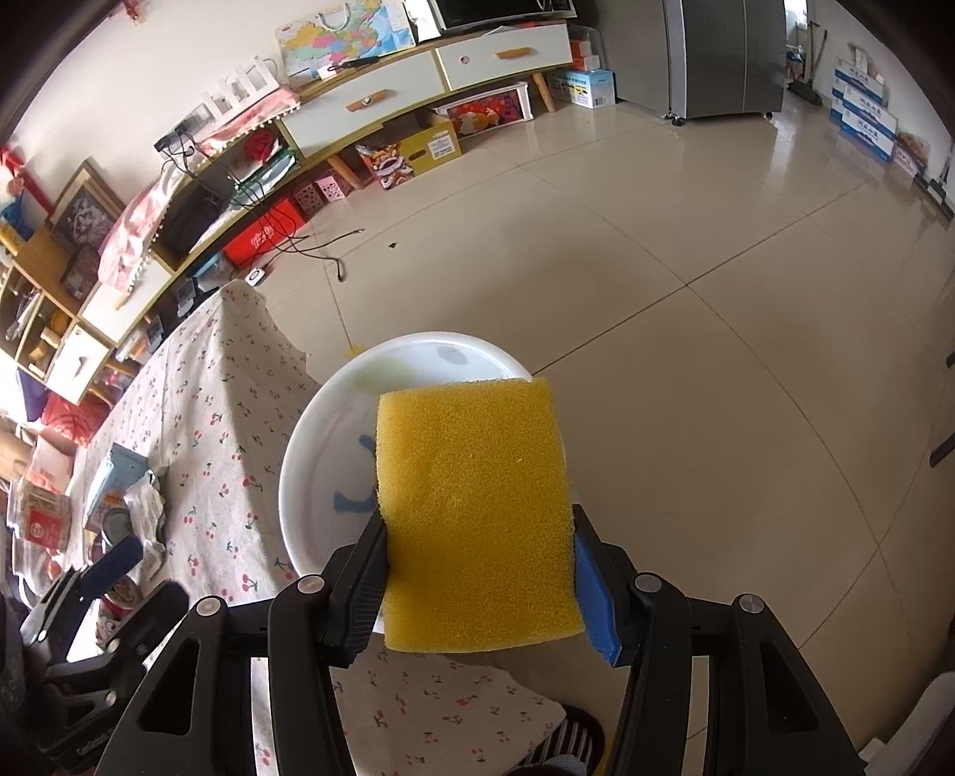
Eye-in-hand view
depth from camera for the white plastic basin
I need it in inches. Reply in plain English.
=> Maybe 10.3 inches.
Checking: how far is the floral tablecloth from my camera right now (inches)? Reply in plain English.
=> 10.5 inches or so.
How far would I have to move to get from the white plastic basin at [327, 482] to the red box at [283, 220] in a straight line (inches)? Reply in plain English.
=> I'd say 42.9 inches.
